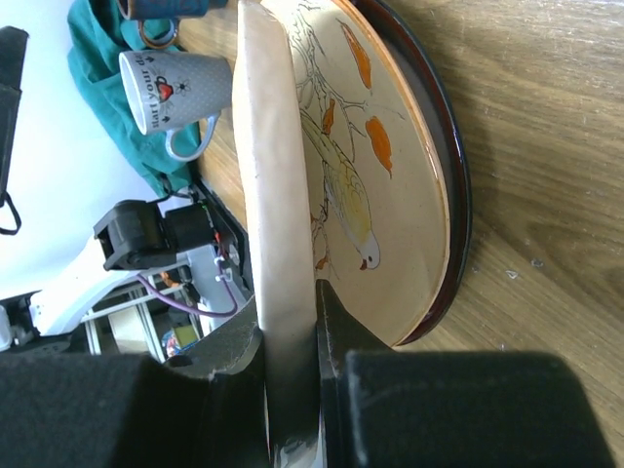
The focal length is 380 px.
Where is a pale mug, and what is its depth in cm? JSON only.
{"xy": [176, 90], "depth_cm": 32.7}
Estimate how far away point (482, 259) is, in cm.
17.5
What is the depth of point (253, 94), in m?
0.095
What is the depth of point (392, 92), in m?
0.150
